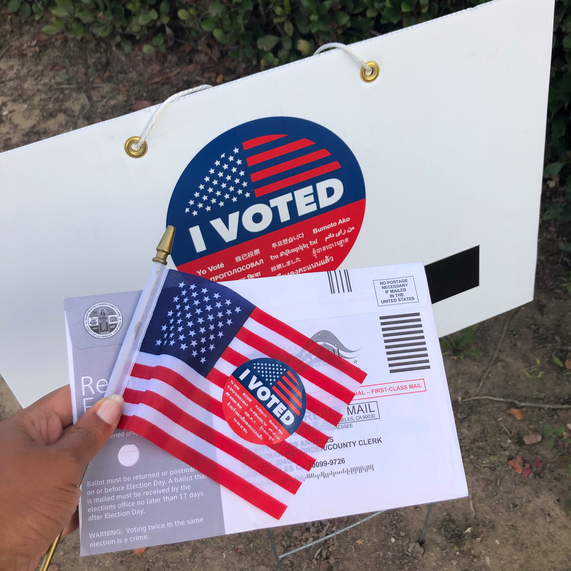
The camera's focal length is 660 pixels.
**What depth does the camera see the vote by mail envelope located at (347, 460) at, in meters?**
0.43

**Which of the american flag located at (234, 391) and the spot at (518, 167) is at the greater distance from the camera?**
spot at (518, 167)

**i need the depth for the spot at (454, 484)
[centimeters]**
43

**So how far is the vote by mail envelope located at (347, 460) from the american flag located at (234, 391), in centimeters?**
8

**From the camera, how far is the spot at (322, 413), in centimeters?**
43

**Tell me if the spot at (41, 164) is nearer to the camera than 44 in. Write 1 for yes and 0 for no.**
1

